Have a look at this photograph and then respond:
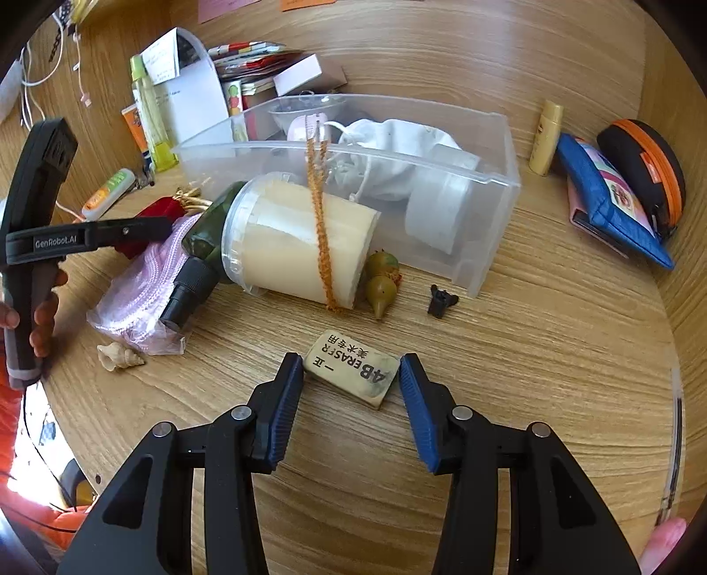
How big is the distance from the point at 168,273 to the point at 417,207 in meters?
0.150

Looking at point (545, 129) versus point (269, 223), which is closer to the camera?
point (269, 223)

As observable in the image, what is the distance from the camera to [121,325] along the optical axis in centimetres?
11.5

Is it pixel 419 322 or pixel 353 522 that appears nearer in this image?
pixel 353 522

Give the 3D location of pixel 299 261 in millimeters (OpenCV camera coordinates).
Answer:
(-22, -14, 117)

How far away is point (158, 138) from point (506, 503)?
547mm

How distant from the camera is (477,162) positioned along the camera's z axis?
125 mm

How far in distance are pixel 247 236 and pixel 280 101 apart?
0.254 meters

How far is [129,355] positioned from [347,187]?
166mm

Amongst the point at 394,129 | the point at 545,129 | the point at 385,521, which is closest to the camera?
the point at 385,521

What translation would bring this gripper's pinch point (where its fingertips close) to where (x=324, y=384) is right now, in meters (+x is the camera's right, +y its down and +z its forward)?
(-0.013, 0.006, -0.006)

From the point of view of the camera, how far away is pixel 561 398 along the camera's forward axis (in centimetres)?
10.6

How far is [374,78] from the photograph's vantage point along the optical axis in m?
0.293

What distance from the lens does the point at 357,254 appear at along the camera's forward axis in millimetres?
116

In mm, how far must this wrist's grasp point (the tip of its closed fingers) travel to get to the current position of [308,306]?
46

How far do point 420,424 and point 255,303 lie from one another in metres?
0.118

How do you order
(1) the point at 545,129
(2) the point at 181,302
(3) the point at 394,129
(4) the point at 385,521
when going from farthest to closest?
(1) the point at 545,129 > (3) the point at 394,129 > (2) the point at 181,302 > (4) the point at 385,521

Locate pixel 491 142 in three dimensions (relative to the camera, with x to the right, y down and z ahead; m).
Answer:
(0.133, -0.141, 0.202)

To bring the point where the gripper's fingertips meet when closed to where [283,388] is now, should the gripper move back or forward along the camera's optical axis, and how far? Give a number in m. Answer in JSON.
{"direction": "back", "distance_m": 0.040}

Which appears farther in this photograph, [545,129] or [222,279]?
[545,129]

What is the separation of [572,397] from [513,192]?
114mm

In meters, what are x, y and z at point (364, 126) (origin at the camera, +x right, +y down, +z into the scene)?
(0.011, -0.117, 0.166)

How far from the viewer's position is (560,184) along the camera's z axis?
25.4 centimetres

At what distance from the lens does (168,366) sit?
0.432 ft

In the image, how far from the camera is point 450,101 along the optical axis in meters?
0.282

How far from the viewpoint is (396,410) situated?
0.377 ft

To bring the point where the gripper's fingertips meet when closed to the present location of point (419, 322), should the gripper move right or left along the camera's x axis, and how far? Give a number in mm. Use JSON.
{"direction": "right", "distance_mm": 37}
